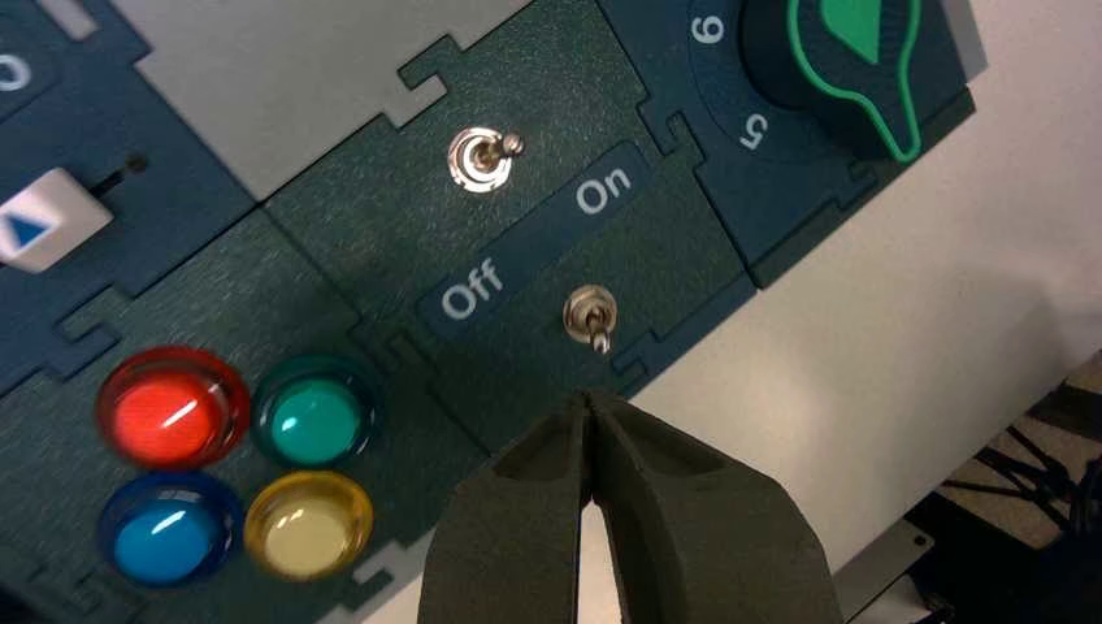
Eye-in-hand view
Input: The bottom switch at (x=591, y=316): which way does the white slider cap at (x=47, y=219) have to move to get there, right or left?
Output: Right.
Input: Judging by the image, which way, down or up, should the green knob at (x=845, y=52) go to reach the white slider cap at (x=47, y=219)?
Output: Down.
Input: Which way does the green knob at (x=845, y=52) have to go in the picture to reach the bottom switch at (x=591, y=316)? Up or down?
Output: Down.
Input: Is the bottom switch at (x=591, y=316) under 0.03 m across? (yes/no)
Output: Yes.
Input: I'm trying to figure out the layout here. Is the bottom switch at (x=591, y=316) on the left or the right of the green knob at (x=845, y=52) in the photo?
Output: Left.
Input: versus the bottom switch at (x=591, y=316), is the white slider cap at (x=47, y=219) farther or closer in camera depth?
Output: Closer.
